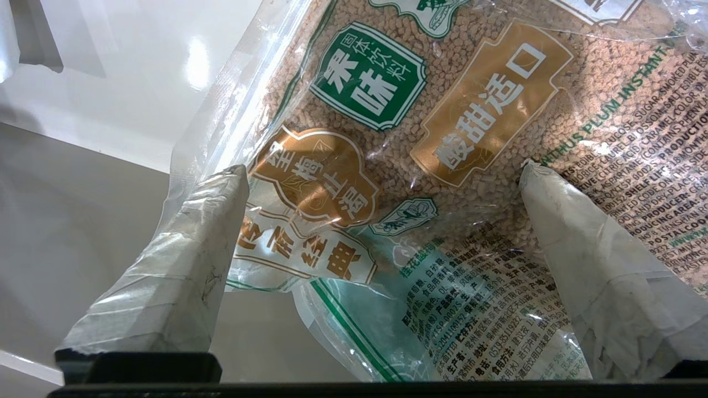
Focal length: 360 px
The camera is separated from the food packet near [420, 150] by 0.123 m.
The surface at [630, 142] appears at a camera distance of 0.103 m.
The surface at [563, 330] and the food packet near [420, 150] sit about 0.101 m from each other.
